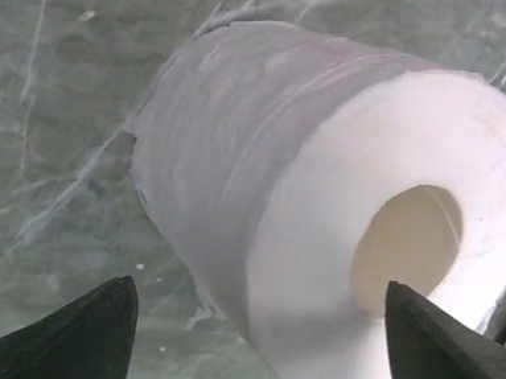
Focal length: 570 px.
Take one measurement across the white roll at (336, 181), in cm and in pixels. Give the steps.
Real span ≈ 14.0 cm
Opposite edges: (192, 40), (480, 322)
Span in pixels = √((480 - 192)² + (322 - 40)²) = 403 px
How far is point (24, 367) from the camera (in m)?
0.086
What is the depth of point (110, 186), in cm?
21.8
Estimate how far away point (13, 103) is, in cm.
19.0
